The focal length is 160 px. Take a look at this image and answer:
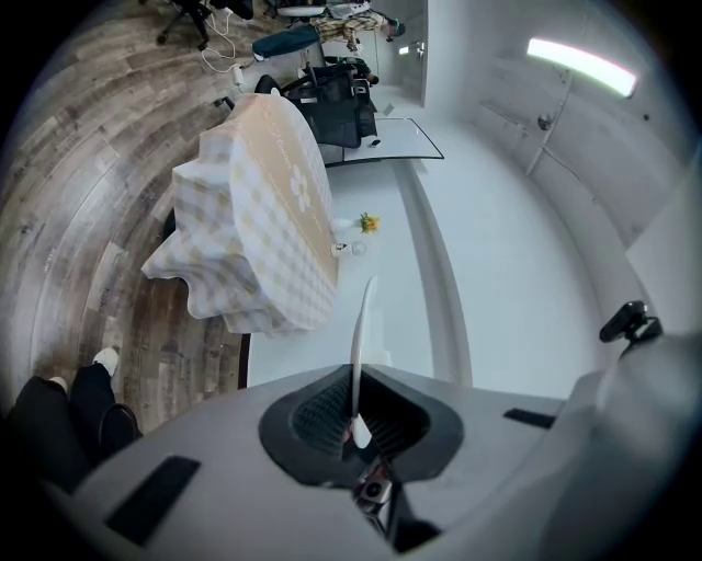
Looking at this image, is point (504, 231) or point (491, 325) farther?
point (504, 231)

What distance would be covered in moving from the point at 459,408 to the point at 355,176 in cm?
193.3

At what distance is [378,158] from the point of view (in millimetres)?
1223

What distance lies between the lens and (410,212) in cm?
130.7

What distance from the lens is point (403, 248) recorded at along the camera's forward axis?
46.02 inches

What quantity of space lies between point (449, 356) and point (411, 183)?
60.42 inches

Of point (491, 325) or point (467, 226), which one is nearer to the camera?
point (491, 325)

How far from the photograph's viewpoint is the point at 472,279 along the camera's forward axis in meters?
0.852

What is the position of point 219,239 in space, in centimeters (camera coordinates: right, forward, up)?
(-26.4, 27.6, 7.9)

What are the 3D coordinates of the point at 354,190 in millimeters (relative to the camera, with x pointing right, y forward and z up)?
(29, 1513, 872)

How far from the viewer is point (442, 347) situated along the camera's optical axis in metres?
0.853

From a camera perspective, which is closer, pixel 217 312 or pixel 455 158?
pixel 217 312

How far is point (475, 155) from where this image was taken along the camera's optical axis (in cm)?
141.0

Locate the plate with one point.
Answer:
(359, 339)

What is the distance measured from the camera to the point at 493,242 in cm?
93.5

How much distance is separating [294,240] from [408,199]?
1249 mm

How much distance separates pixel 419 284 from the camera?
3.406 feet

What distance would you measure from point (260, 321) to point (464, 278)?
102.4cm
